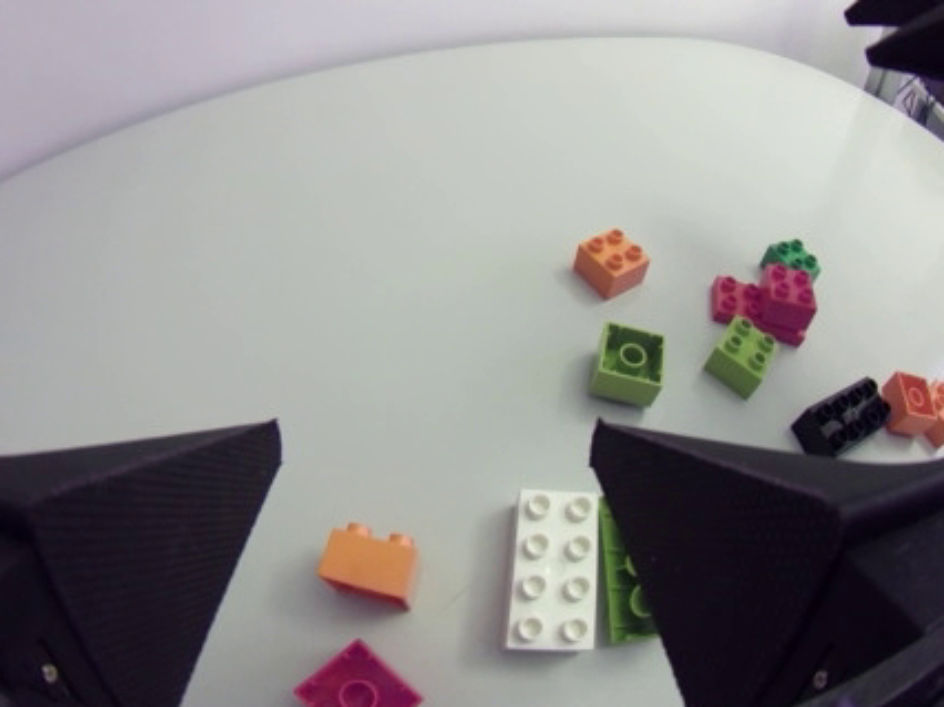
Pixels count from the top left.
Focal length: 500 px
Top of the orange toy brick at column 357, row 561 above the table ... 31 mm
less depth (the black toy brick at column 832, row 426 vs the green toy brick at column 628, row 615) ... The green toy brick
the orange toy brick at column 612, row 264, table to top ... 22 mm
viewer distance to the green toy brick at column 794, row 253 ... 276 mm
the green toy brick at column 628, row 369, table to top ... 23 mm
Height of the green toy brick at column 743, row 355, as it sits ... 23 mm
